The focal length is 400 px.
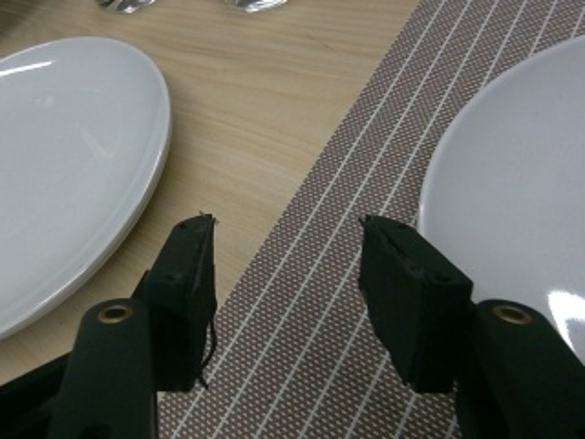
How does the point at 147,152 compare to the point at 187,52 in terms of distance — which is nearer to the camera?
the point at 147,152

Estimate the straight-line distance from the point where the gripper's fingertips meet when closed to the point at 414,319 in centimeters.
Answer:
4.6

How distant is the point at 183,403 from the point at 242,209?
0.08 m

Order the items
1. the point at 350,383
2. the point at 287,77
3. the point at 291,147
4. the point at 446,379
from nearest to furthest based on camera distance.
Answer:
the point at 446,379
the point at 350,383
the point at 291,147
the point at 287,77

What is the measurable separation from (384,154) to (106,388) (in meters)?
0.16

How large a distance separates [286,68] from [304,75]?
1.4 centimetres

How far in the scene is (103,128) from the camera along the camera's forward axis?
218 mm

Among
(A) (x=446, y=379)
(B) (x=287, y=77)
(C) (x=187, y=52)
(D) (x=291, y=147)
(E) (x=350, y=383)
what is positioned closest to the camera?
(A) (x=446, y=379)

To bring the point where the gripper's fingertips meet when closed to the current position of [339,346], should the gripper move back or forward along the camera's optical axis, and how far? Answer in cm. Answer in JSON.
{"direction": "forward", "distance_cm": 3.2}

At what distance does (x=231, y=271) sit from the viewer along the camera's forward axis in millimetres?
167

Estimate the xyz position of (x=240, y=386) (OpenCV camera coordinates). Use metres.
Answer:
(-0.019, 0.061, 0.143)

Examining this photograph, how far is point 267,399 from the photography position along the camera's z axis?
0.14 meters

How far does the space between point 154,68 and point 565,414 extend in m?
0.22

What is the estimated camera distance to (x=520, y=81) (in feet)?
0.56

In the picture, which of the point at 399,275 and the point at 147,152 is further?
the point at 147,152

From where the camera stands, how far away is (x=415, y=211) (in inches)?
6.56

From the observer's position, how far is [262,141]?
0.20 metres

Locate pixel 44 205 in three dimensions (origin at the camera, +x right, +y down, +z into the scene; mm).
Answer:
(-132, -7, 198)

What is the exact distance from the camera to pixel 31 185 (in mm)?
208

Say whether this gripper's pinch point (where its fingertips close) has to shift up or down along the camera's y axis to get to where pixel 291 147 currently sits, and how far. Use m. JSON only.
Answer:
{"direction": "up", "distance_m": 0.044}

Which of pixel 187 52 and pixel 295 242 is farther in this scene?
pixel 187 52

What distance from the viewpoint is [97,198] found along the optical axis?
0.630 feet

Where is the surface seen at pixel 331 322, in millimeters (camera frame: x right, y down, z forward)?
(14, 38, 149)

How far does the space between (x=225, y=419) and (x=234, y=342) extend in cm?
2.7

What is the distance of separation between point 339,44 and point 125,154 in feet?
0.44

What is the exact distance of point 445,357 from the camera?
76 millimetres

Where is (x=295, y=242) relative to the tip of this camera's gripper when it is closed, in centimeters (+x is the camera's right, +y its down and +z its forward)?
(0.3, 0.1, 5.6)
